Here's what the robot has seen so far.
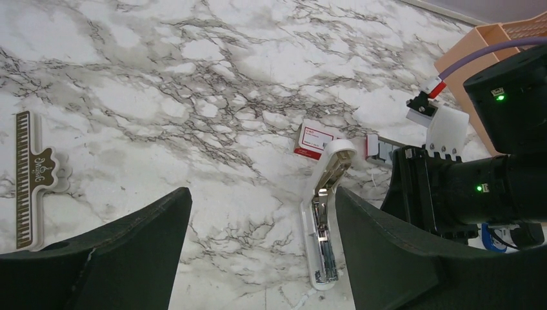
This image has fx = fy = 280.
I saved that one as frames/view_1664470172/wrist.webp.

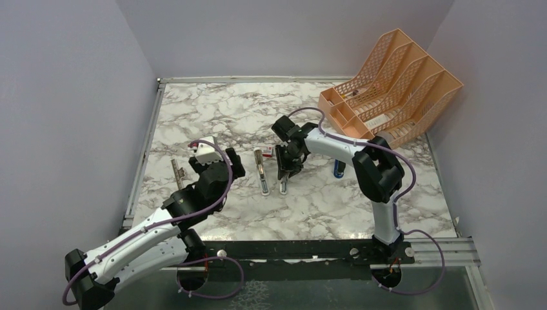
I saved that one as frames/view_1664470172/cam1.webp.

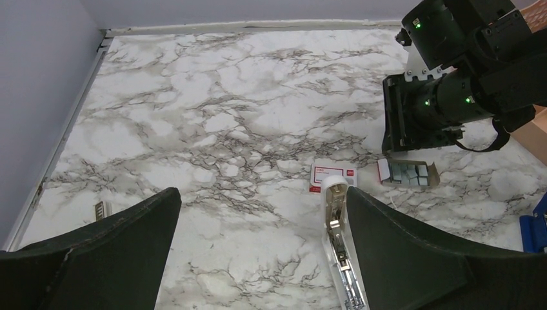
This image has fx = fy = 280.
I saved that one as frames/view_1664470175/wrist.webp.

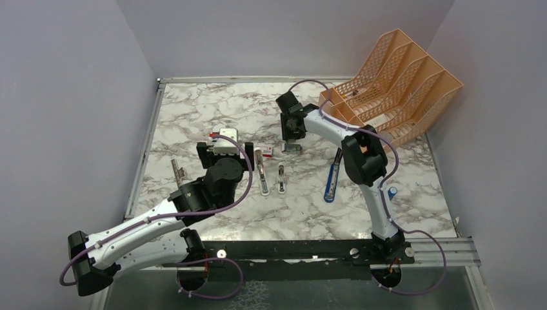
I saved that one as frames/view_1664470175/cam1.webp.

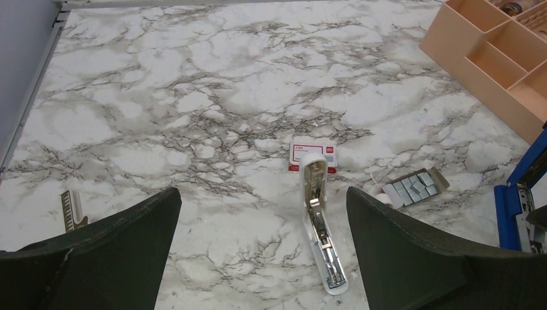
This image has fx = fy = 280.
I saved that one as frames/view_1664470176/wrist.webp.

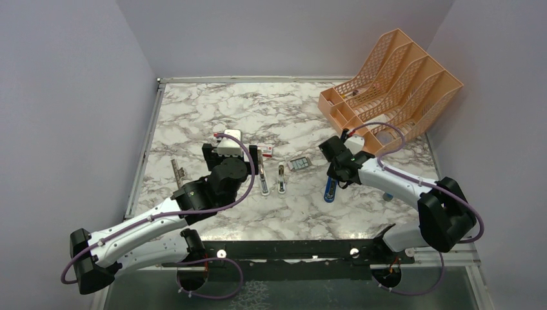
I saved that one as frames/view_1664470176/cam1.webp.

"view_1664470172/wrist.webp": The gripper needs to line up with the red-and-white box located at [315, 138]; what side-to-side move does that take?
Right 6.1 cm
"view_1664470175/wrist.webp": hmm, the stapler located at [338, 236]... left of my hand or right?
Right
